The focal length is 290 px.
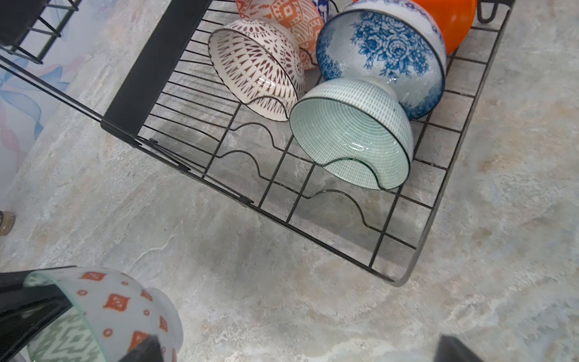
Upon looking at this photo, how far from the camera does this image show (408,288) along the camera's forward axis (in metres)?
0.25

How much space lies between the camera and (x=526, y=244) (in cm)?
23.0

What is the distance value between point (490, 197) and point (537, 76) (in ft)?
0.40

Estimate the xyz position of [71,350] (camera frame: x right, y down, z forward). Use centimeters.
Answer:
(-14.6, 10.7, 19.7)

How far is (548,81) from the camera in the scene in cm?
26.3

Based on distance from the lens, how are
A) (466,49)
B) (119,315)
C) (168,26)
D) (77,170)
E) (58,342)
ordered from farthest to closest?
(77,170) → (168,26) → (466,49) → (58,342) → (119,315)

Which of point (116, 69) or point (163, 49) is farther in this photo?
point (116, 69)

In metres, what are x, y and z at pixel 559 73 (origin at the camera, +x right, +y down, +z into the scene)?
(0.251, -0.094, 0.262)

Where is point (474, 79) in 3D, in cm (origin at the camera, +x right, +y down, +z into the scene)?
(18.9, -9.7, 29.0)

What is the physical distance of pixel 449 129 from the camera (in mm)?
265

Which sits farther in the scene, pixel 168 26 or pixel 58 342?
pixel 168 26

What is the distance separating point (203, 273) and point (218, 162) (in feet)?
0.43

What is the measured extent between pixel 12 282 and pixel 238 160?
235 millimetres

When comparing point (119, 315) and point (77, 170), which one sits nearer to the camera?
point (119, 315)

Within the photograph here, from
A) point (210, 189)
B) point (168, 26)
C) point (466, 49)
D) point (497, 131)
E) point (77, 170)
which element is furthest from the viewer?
point (77, 170)

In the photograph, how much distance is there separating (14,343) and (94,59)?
0.56 metres

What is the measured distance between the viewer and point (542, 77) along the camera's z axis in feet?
0.87

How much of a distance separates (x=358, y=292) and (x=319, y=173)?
0.12 m

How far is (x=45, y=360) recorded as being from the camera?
190 mm

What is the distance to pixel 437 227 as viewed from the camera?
0.26m

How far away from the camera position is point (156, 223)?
15.43 inches

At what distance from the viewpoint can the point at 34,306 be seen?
177 millimetres

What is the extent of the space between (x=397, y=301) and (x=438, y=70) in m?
0.19
